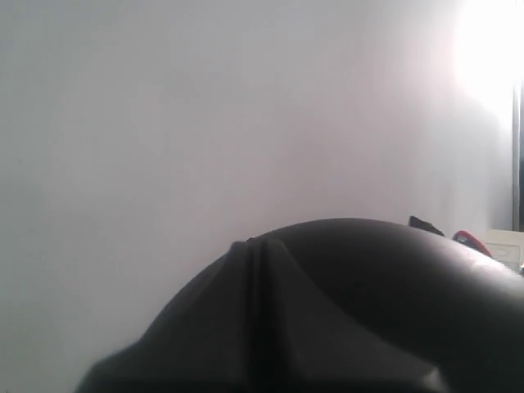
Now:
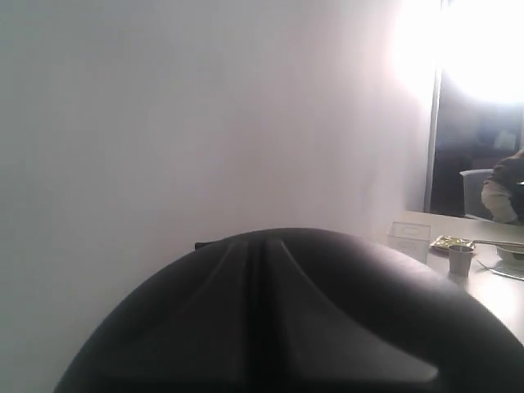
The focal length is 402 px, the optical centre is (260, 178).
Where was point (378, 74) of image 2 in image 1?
[449, 89]
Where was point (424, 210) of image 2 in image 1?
[512, 229]
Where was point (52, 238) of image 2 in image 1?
[143, 267]
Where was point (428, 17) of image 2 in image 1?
[502, 25]
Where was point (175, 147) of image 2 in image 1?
[247, 179]
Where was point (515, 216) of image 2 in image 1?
out of view
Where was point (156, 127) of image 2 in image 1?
[229, 161]
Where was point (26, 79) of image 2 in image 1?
[121, 129]
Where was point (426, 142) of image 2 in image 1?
[509, 155]
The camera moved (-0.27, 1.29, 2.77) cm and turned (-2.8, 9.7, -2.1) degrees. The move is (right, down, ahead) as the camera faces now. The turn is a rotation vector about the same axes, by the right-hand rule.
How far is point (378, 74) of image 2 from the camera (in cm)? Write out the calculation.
In image 1: (449, 89)
Lens distortion: small
Corrected for the turn = (449, 89) rotated by (2.8, -9.7, 2.1) degrees = (376, 80)
Parallax in y = 80 - 74 = 6 px, too small to triangulate
Depth: about 139.5 cm
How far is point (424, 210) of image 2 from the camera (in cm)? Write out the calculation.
In image 1: (512, 229)
Lens distortion: small
Corrected for the turn = (512, 229) rotated by (2.8, -9.7, 2.1) degrees = (423, 213)
Parallax in y = 213 - 210 = 3 px, too small to triangulate
Depth: about 231.2 cm
